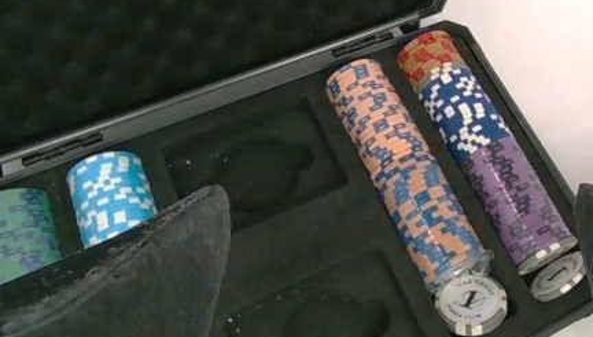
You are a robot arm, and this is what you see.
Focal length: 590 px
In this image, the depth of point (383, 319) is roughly 32.4 centimeters.
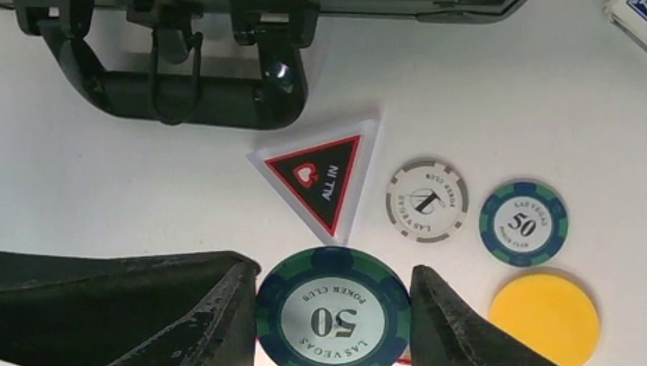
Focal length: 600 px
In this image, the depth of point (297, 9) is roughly 25.4 centimeters.
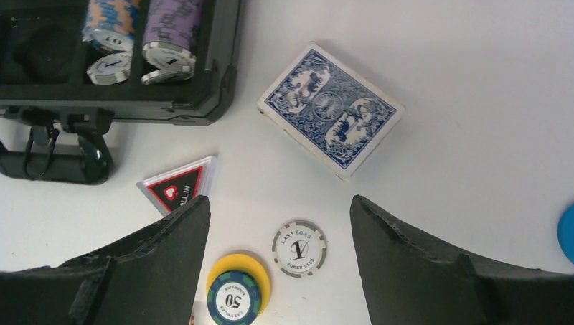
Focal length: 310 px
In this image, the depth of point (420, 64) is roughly 23.7 centimeters.
